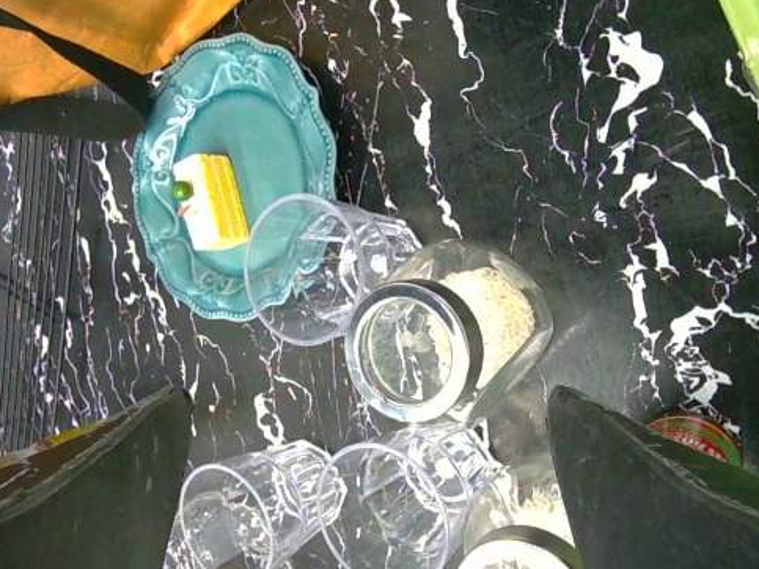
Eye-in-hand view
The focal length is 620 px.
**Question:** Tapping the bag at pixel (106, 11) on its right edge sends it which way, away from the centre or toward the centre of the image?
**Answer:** away from the centre

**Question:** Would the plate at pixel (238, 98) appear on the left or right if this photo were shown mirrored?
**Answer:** right

